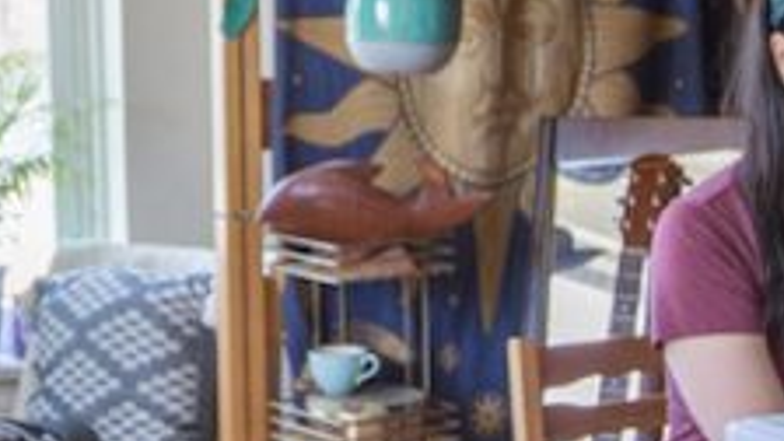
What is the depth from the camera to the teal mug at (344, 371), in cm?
360.2
